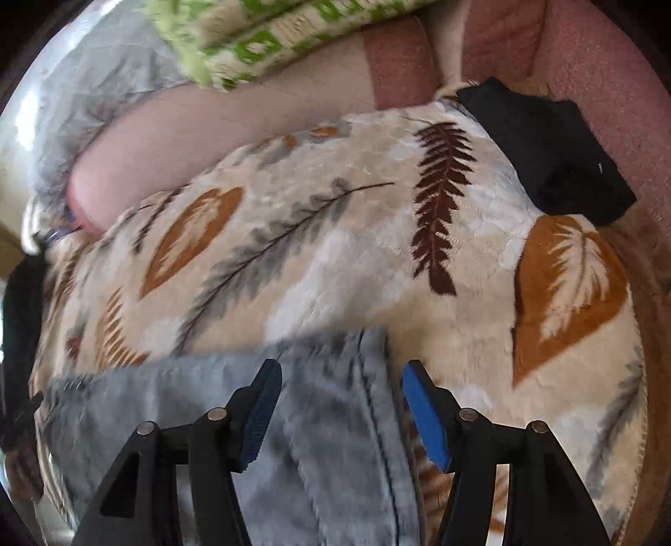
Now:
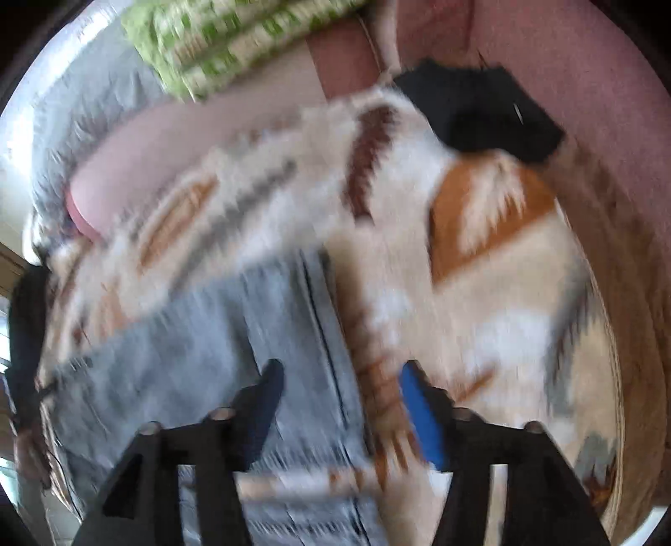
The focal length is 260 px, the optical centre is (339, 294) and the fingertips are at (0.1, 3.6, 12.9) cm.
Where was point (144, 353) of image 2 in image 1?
[151, 405]
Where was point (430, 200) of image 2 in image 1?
[517, 268]
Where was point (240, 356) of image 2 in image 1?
[280, 466]
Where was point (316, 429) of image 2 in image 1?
[366, 531]
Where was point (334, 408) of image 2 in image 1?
[390, 514]
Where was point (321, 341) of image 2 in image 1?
[378, 450]
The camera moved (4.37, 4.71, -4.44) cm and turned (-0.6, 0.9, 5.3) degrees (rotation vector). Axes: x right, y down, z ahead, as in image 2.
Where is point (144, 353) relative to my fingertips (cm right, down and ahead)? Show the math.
In image 1: (151, 405)
Lens distortion: too large to triangulate
Estimated depth ~ 21.2 cm
Right of the camera ~ -20.6 cm
Down from the camera ~ 6.2 cm
From the fingertips = (right, down, depth) - fingertips = (-20.6, 6.2, 21.2) - (0.1, 3.6, 12.9) = (-20.7, 2.6, 8.3) cm
Would closing now pinch that exact spot? no
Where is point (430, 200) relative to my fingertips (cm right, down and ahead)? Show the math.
In image 1: (517, 268)
Lens distortion: too large to triangulate
Estimated depth ~ 19.8 cm
Right of the camera ~ 7.6 cm
Down from the camera ~ -7.8 cm
From the fingertips = (right, down, depth) - fingertips = (7.6, -7.8, 19.8) - (0.1, 3.6, 12.9) = (7.5, -11.4, 6.9) cm
Would closing now pinch that exact spot? no
